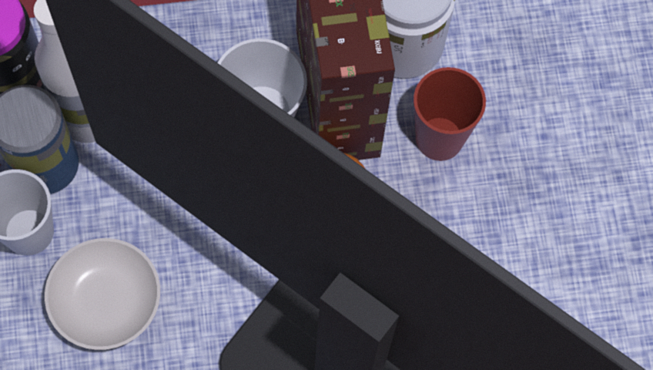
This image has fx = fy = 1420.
Operator: Range to the bowl seen at (102, 294) (feet)? Use a full sentence.
Robot: The bowl seen at (102, 294) has a depth from the camera of 4.4 ft.
Operator: How far away from the viewer does pixel (30, 12) sit (feet)? Use a full sentence.
Robot: The distance between the lens and pixel (30, 12) is 8.1 ft.
Operator: What's the range from the camera to the cup seen at (25, 213) (feet)? Use a full sentence.
Robot: The image puts the cup seen at (25, 213) at a depth of 4.5 ft.
Operator: So how far away from us is the box seen at (346, 72) in this picture (feet)? Use a full sentence.
Robot: From where the picture was taken, the box seen at (346, 72) is about 3.9 ft away.
Operator: What is the distance between the camera and pixel (289, 284) (feet)? Use a full sentence.
Robot: The depth at pixel (289, 284) is 4.0 ft.
Operator: How far does pixel (11, 227) lie from the point of view of this shot (feet)? Use a full sentence.
Robot: The distance from the camera to pixel (11, 227) comes out to 4.5 ft.
Operator: Please compute the straight-line distance between the bowl seen at (102, 294) and the cup seen at (25, 213). Measure in feet. Use a full sentence.
Robot: Measured in 3D, the distance from the bowl seen at (102, 294) to the cup seen at (25, 213) is 0.4 ft.
